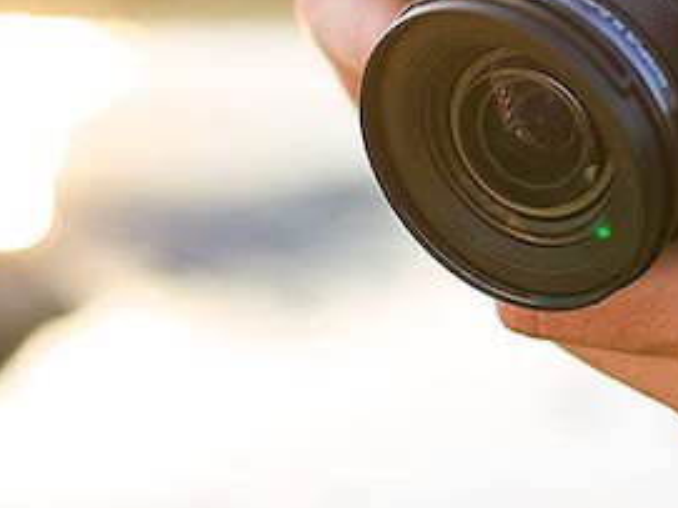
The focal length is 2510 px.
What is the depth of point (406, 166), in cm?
42.2
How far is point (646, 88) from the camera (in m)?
0.391
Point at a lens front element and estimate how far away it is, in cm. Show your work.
Pixel: (526, 148)
Edge pixels: (476, 61), (576, 238)
Size in pixels = sqrt((576 - 476)^2 + (238 - 61)^2) = 203 px
Physical size: about 3.4 cm
Distance from the camera = focal length * physical size / size in pixels = 2510 * 3.4 / 203 = 42.0 cm
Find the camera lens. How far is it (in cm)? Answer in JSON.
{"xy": [576, 88], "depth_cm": 39.1}
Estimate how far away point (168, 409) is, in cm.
67.3
